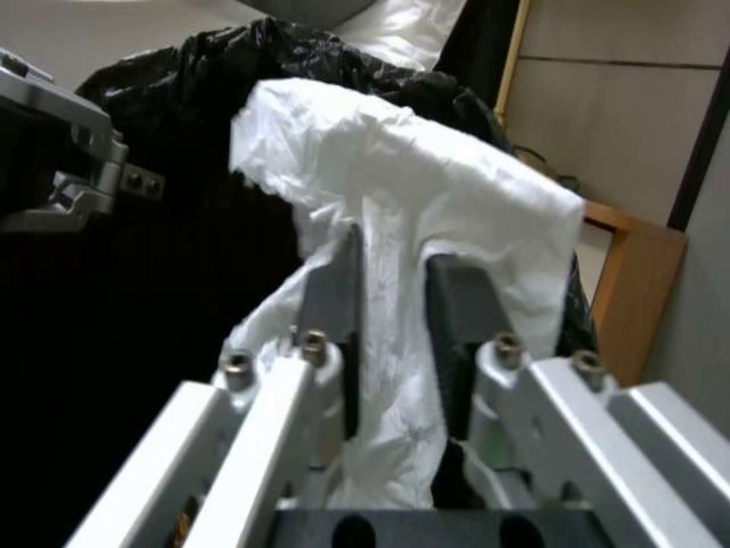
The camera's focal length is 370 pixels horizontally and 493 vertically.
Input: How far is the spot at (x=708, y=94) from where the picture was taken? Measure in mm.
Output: The camera is 533 millimeters from the spot at (x=708, y=94).
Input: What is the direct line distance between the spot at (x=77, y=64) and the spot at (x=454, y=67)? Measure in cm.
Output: Best guess: 69.0 centimeters.
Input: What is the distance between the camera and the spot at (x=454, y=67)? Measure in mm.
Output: Close to 825 millimeters.
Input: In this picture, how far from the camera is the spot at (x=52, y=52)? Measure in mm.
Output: Approximately 372 millimeters.
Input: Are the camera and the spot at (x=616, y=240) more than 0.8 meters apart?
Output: No
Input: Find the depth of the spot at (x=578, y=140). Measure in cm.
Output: 67.2 centimeters.
